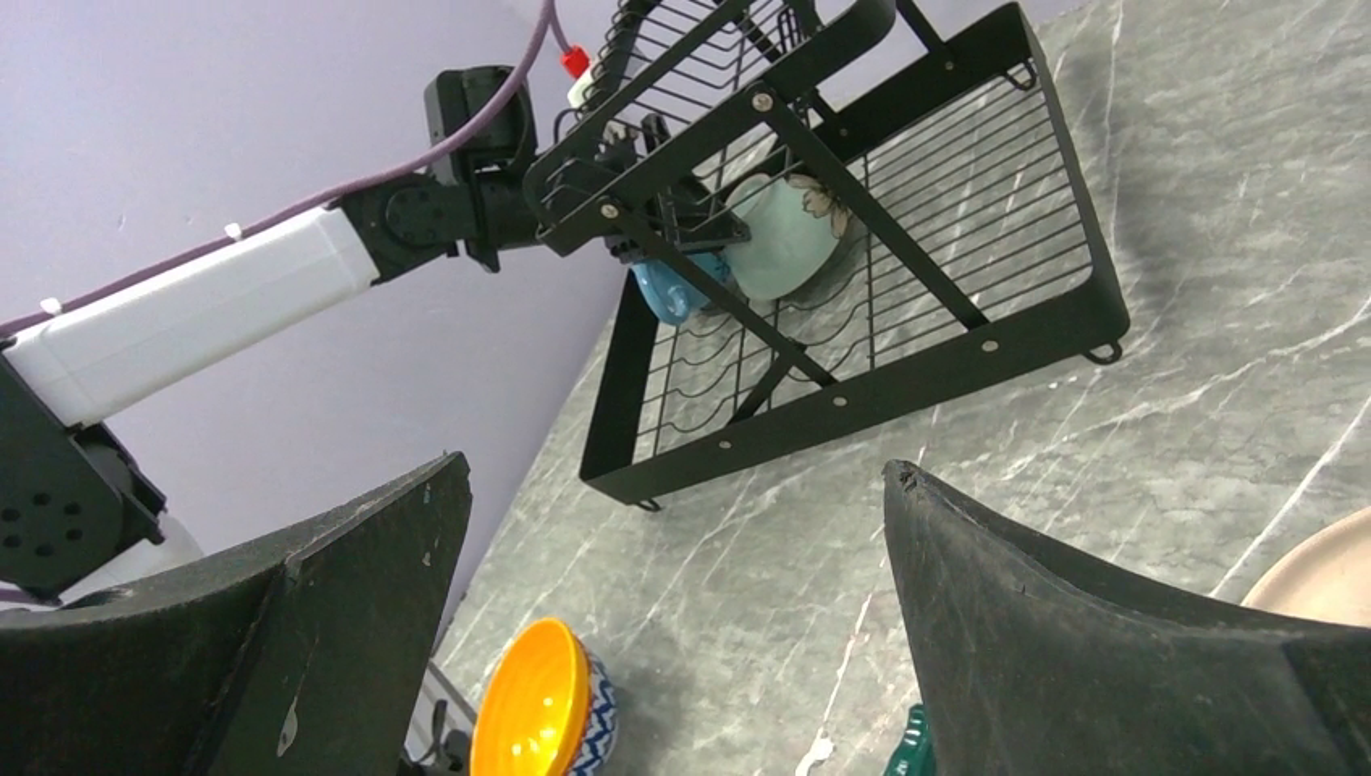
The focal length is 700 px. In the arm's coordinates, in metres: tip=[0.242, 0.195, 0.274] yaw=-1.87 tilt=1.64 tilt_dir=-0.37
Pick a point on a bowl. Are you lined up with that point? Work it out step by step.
Bowl: at (521, 712)
Going straight down, the gripper lands at: (1138, 769)
Error right in the image ≈ -0.370 m
Error up in the image ≈ 0.104 m
Image right, in the arm's axes = (cos(yaw), sin(yaw)) = (cos(-1.87), sin(-1.87)) = (-0.295, -0.956)
Image up, in the arm's axes = (-sin(yaw), cos(yaw)) = (0.956, -0.295)
Move = error right × image right + error up × image up = -0.370 × (-0.295, -0.956) + 0.104 × (0.956, -0.295) = (0.209, 0.323) m
Target = tip + move = (0.242, 0.195) + (0.209, 0.323) = (0.451, 0.518) m
Distance to move = √(0.209² + 0.323²) = 0.385 m
Lined up (within 0.02 m)? 0.385 ≥ 0.02, so no
